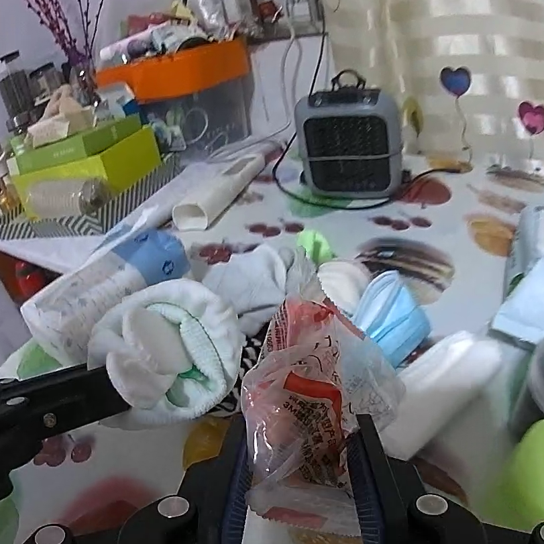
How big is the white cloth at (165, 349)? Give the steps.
Physical span ~ 5.1 cm
Endpoints: (142, 290), (192, 418)
Span in pixels = sqrt((192 - 142)**2 + (418 - 290)**2) = 137 px
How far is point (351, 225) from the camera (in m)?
0.436
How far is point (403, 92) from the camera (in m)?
0.560
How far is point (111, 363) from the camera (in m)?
0.118
